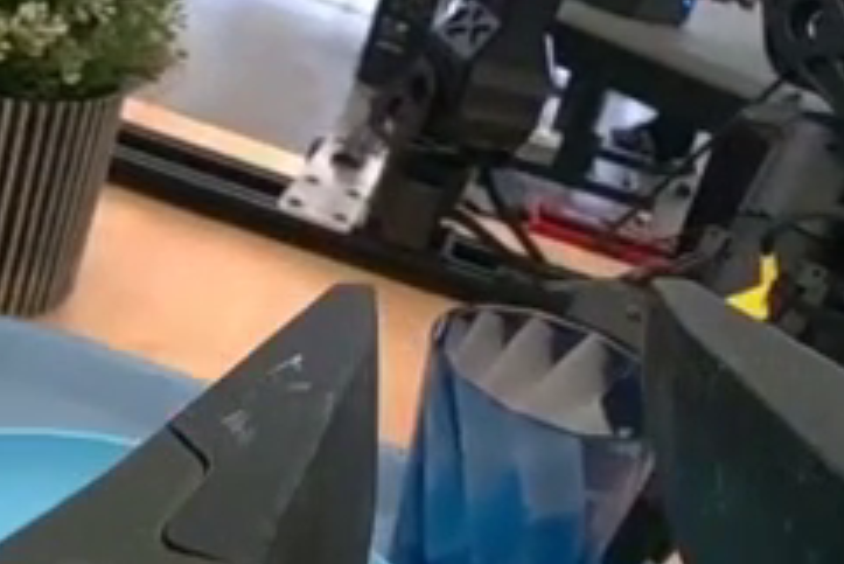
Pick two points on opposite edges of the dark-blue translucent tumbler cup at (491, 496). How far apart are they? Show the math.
Real span ≈ 7.7 cm
Endpoints: (407, 480), (620, 521)
Span in pixels = √((620 - 407)² + (521 - 480)²) = 217 px
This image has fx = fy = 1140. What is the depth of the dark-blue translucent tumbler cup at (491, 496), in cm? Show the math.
Distance = focal length · real span / span in pixels = 1140 · 7.7 / 217 = 40.5 cm
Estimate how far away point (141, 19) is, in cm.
52.9
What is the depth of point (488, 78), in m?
0.698
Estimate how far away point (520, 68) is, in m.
0.703
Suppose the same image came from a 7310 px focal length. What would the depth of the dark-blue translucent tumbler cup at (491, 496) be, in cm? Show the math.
Distance = focal length · real span / span in pixels = 7310 · 7.7 / 217 = 259.4 cm
